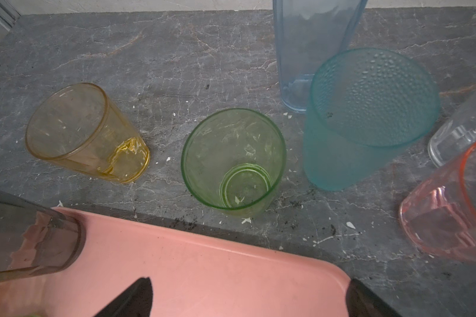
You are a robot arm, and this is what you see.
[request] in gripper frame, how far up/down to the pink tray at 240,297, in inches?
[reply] You'd move 4.1 inches down.
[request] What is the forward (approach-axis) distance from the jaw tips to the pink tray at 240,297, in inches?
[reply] Around 2.5 inches to go.
